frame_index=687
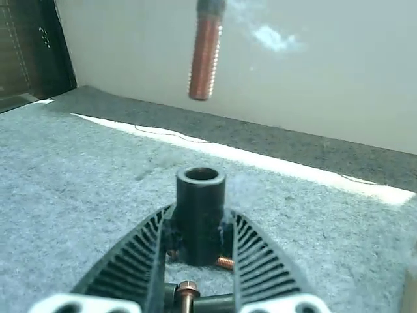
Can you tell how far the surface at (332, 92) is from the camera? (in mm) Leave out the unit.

440

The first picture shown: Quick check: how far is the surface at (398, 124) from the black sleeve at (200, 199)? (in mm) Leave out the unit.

410

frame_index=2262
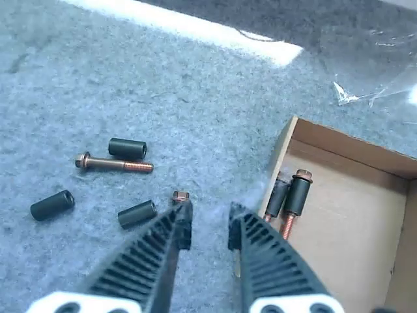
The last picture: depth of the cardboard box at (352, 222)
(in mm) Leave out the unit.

297

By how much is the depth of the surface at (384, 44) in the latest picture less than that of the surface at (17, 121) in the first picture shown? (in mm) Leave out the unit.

217

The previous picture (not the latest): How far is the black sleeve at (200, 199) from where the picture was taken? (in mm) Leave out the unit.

102

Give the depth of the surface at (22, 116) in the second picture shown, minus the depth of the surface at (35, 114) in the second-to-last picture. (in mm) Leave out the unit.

-281

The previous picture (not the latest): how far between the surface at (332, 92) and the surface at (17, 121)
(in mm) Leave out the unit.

572

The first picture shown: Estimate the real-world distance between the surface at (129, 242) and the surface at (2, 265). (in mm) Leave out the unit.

253

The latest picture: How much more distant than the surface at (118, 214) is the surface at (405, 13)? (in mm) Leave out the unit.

87

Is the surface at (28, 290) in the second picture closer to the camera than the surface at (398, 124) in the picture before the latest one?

yes

